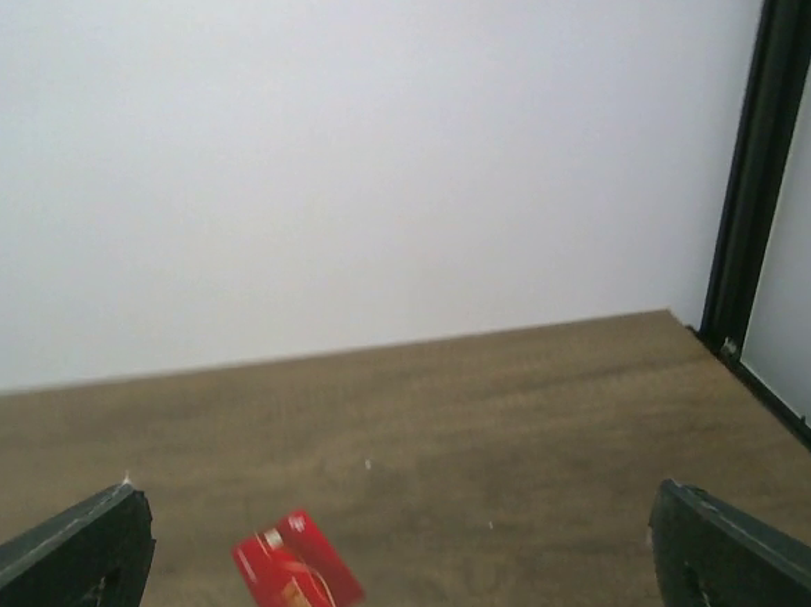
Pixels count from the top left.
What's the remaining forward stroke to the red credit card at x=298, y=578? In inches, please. Around 6.2 in to go.
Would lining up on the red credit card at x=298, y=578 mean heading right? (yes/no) No
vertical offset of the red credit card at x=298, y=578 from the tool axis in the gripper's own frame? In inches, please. Move the gripper 8.2 in down.
